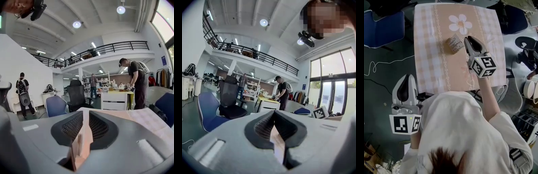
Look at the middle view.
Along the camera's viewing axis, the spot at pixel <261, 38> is 3.50 m out.
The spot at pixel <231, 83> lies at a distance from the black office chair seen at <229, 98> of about 0.36 m.
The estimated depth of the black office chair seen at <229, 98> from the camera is 1.05 m.
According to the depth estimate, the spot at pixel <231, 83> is 1.12 m from the camera.
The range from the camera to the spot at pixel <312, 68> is 3.25 m.
